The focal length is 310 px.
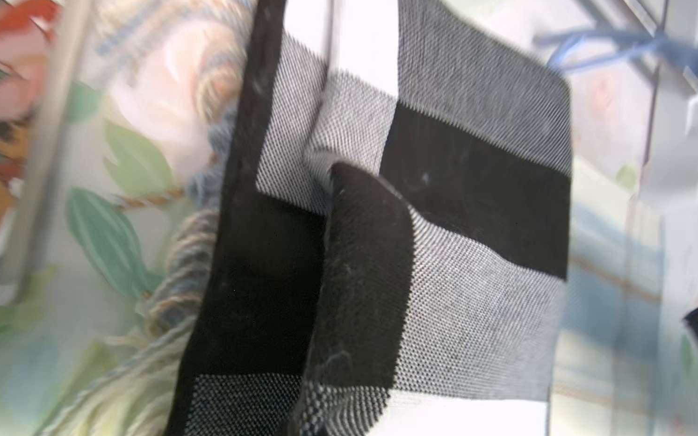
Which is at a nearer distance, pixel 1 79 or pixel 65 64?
pixel 1 79

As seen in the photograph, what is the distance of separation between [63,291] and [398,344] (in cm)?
14.6

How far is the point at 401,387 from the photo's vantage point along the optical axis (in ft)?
0.420

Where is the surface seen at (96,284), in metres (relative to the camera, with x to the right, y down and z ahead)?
(-0.115, 0.028, 0.125)

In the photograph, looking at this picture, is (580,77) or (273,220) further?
(580,77)

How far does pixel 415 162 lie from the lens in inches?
7.06

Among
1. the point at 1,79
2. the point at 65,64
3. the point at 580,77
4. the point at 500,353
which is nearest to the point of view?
the point at 1,79

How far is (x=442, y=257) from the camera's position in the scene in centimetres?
15.3

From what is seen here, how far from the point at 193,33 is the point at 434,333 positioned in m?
0.182

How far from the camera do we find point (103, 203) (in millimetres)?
131

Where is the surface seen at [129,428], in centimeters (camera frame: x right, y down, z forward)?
(-10.2, 9.1, 12.5)

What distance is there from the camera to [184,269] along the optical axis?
0.144 metres

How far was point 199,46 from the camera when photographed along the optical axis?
0.530ft

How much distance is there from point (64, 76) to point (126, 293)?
9.6cm

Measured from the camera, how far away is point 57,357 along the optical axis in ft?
0.375

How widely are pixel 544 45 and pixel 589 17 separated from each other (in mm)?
83

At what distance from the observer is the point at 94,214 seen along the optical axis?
128 mm

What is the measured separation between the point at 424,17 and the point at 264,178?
0.130 meters

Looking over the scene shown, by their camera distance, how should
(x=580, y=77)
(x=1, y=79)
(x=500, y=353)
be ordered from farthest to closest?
(x=580, y=77) → (x=500, y=353) → (x=1, y=79)

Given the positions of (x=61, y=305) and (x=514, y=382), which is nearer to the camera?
(x=61, y=305)

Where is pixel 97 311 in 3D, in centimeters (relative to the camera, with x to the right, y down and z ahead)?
(-11.5, 4.0, 12.4)

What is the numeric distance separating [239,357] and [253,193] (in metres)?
0.065

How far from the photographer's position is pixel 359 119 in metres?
0.161
